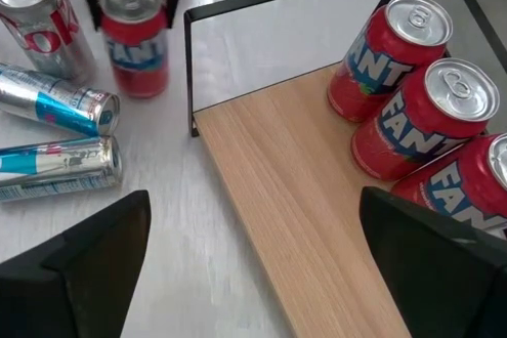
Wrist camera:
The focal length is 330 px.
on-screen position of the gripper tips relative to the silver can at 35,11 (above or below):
Below
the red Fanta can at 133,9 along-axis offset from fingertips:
9.0 inches
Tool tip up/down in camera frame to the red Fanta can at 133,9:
Up
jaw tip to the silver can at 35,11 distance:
11.8 inches
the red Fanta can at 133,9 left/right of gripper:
Left
